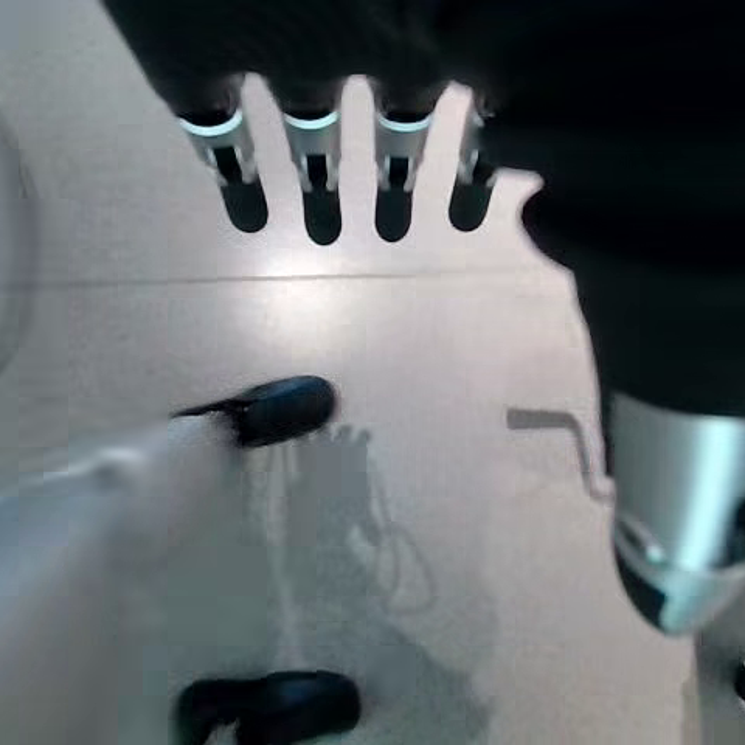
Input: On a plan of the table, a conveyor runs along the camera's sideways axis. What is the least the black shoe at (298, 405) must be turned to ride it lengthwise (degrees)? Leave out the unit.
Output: 14
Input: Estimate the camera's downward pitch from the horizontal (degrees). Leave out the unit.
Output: 83
